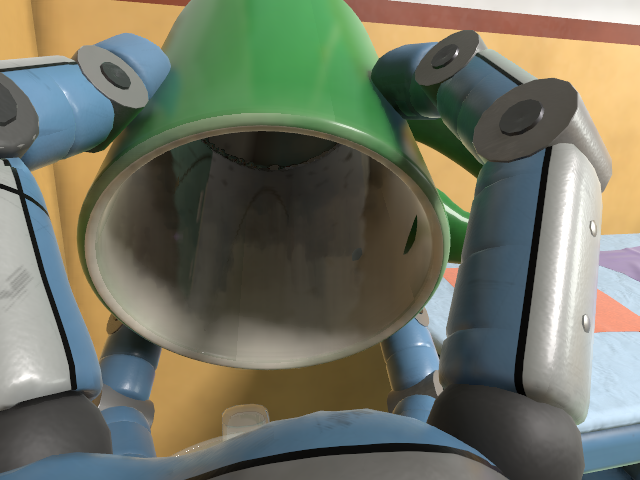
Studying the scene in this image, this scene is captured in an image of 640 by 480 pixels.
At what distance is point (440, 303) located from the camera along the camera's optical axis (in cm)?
62.1

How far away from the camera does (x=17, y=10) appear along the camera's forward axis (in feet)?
2.186

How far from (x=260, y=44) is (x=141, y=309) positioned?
0.068 m

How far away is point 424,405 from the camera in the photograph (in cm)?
11.2

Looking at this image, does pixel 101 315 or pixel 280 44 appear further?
pixel 101 315

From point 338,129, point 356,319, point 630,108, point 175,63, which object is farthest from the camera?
point 630,108

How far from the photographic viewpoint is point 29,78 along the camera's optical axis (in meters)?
0.065

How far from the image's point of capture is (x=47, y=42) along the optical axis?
0.745 metres

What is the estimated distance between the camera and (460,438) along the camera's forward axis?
47 millimetres

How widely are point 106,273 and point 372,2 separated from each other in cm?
88.4

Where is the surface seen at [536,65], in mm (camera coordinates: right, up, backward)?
(456, 367, -973)

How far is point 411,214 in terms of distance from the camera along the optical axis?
11.8 centimetres

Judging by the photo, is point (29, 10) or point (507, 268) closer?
point (507, 268)

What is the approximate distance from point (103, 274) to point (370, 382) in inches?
42.90

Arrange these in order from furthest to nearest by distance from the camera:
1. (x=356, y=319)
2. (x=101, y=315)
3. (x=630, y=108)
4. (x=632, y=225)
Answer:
(x=632, y=225), (x=630, y=108), (x=101, y=315), (x=356, y=319)

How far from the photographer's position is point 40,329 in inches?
1.80

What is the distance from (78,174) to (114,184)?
0.839 m

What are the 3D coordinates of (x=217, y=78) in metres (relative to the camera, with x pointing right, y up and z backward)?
(-0.019, 0.030, -0.085)

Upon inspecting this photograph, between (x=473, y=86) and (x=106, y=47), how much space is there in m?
0.067

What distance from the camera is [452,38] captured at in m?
0.088

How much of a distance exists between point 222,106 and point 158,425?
1.083 metres

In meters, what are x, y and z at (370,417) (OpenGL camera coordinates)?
(0.004, -0.015, -0.038)

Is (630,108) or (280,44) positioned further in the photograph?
(630,108)
